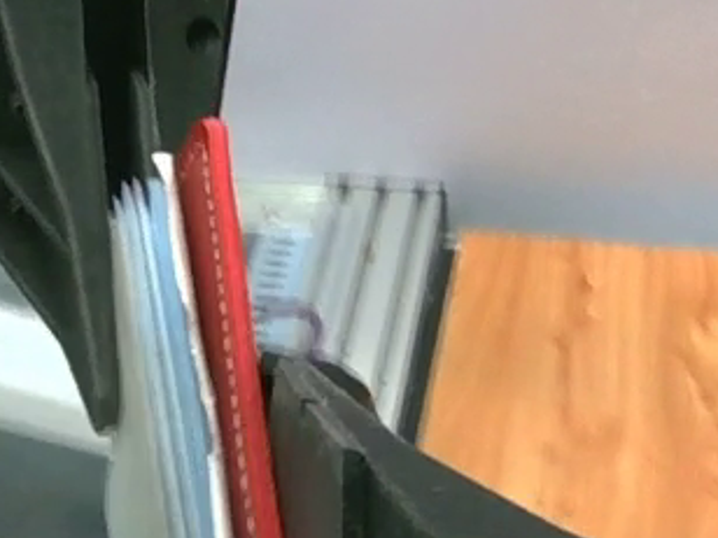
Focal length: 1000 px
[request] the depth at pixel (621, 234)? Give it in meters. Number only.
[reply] 0.800
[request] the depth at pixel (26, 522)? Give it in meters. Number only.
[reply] 0.633
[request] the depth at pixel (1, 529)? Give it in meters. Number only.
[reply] 0.630
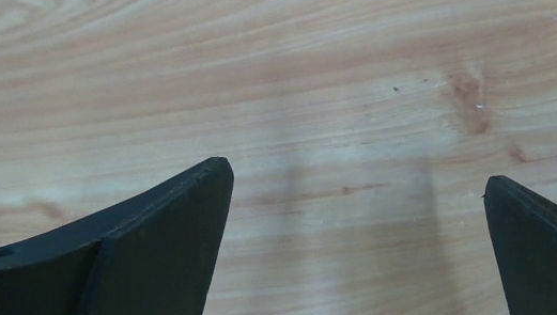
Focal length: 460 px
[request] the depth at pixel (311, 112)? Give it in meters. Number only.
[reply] 0.213
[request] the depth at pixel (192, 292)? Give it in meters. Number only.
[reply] 0.150
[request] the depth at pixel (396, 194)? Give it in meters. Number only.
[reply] 0.198
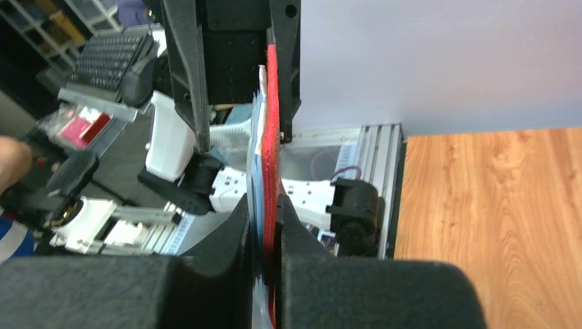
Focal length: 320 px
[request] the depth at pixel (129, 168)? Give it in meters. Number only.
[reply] 2.604
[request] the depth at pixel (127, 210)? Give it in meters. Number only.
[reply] 0.876
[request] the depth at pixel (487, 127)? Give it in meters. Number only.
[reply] 0.660
